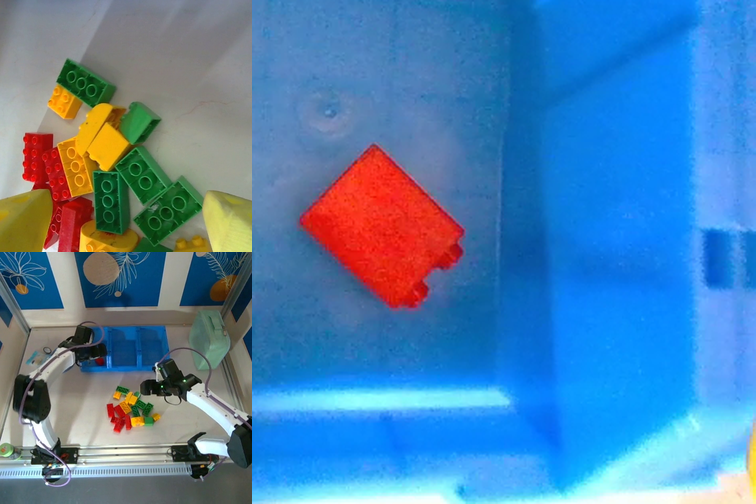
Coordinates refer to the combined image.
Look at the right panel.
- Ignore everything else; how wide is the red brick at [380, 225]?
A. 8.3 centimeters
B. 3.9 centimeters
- B. 3.9 centimeters
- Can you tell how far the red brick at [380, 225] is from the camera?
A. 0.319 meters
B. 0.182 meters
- B. 0.182 meters
